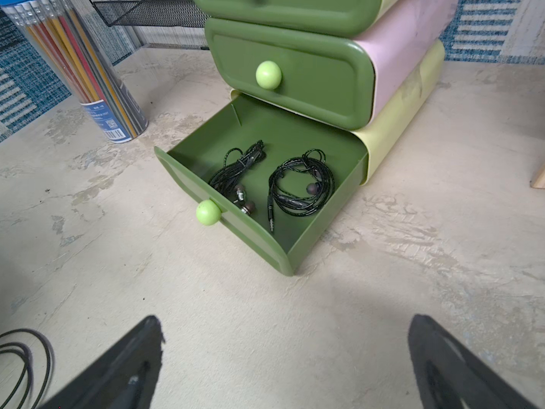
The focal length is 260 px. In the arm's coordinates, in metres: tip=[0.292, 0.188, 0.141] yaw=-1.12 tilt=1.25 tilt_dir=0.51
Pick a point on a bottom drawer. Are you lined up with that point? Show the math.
Bottom drawer: at (249, 120)
Spot straight below the gripper: (315, 394)
Error right in the image ≈ -0.075 m
Error up in the image ≈ 0.297 m
Image right, in the arm's axes = (cos(yaw), sin(yaw)) = (cos(-1.12), sin(-1.12)) = (0.436, -0.900)
Image up, in the arm's axes = (-sin(yaw), cos(yaw)) = (0.900, 0.436)
Move = error right * image right + error up * image up = -0.075 * (0.436, -0.900) + 0.297 * (0.900, 0.436) = (0.235, 0.197) m
New position = tip + move = (0.292, 0.188) + (0.235, 0.197) = (0.527, 0.385) m
Length of the move = sqrt(0.235^2 + 0.197^2) = 0.307 m
Lined up (within 0.02 m)? 0.307 >= 0.02, so no
